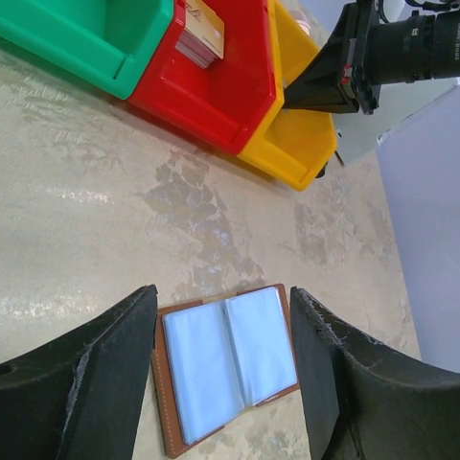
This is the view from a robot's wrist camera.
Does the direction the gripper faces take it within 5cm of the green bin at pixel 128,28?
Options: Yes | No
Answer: No
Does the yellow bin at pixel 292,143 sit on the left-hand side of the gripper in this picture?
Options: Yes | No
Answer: No
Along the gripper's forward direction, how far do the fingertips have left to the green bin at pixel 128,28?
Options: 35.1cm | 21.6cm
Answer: 21.6cm
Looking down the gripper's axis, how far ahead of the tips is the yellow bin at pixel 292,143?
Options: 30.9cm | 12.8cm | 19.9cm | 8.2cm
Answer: 30.9cm
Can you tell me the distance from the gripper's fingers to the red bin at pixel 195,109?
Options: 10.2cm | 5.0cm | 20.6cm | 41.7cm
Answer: 20.6cm
